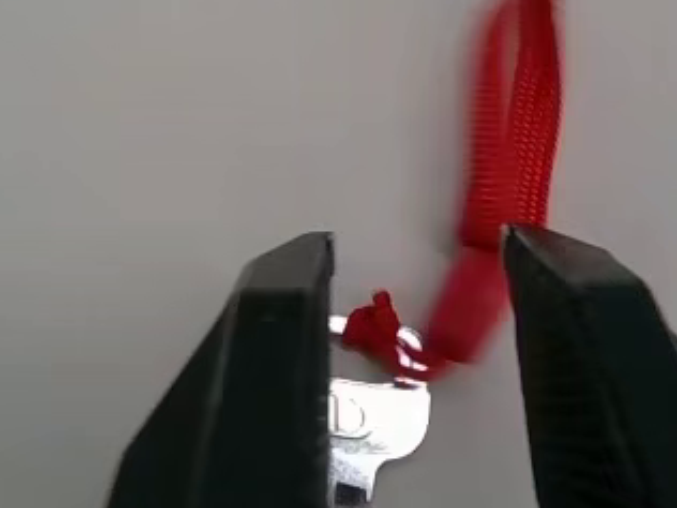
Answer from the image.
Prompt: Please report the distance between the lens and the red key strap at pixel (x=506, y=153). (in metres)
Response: 0.118 m

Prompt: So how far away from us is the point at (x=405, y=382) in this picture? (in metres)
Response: 0.113 m

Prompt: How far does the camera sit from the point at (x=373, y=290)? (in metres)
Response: 0.117 m

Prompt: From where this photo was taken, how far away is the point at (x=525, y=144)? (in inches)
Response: 4.7 in

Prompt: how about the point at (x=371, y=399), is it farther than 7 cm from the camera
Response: yes

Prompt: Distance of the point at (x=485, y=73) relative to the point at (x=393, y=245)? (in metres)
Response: 0.030 m

